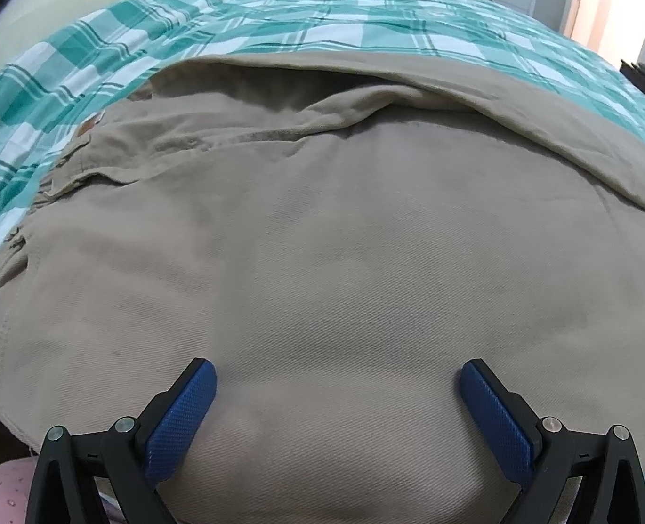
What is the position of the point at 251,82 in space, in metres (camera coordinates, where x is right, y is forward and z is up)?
(-0.067, 0.225, 0.166)

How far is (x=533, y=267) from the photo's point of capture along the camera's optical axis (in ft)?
0.34

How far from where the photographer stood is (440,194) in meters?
0.13

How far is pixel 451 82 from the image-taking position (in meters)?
0.17

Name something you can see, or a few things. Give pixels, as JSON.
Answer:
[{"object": "orange label", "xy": [86, 125]}]

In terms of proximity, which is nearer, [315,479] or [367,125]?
[315,479]

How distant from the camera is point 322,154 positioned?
0.513 feet

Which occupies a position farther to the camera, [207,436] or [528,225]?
[528,225]

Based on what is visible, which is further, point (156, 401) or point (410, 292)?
point (410, 292)

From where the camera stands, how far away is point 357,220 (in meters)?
0.13

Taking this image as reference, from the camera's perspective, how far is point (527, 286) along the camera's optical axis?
0.10 meters

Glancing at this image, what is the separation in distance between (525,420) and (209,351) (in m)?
0.11

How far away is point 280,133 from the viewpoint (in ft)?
0.56

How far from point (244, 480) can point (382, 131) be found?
19.3 cm

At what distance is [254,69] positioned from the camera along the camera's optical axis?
0.22m

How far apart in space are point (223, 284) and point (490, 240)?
119 millimetres

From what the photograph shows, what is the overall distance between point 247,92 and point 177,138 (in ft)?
0.30

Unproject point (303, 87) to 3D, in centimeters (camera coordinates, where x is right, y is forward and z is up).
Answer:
(-1.7, 21.2, 14.7)
